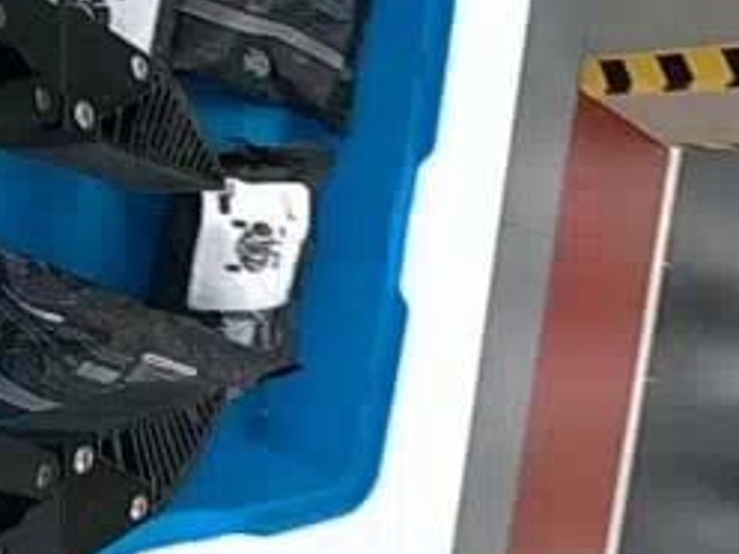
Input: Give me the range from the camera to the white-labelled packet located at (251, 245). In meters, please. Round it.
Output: 0.33
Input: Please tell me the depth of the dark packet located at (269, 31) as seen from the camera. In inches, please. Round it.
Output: 13
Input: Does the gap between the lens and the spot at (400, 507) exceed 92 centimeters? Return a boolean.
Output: false
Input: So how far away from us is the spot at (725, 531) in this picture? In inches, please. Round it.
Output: 163
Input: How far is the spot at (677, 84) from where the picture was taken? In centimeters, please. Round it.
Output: 183
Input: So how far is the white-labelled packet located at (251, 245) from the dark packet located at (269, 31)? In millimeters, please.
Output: 106
